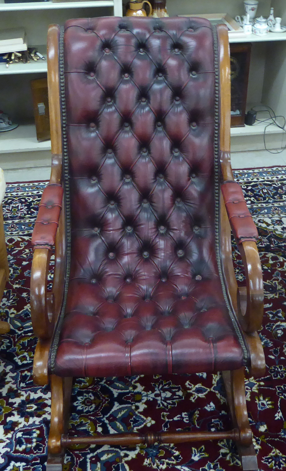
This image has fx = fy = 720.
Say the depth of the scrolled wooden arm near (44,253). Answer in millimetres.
1846 millimetres
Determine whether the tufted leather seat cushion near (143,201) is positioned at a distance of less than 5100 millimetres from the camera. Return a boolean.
true
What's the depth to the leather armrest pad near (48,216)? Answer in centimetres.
195.3 centimetres
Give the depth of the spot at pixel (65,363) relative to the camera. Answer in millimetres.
1842 millimetres
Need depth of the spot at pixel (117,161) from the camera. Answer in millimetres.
2178 millimetres
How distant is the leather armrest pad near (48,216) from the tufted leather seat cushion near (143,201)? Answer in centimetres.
37.0 centimetres
